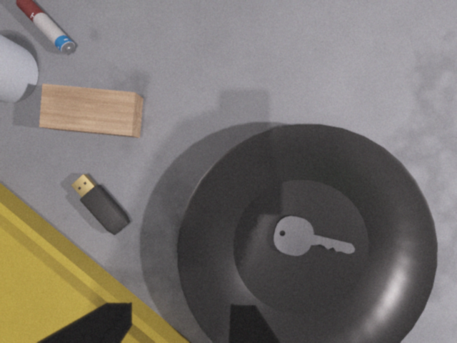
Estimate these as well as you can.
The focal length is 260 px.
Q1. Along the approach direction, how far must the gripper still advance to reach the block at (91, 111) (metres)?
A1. 0.090 m

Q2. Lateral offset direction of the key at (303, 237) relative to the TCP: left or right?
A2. Right

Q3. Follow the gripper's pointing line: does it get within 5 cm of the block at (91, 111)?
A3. No

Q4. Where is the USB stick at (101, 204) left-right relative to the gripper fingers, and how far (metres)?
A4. 0.077 m left

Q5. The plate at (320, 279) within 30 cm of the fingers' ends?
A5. Yes

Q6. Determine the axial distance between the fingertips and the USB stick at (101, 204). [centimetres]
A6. 9.6 cm

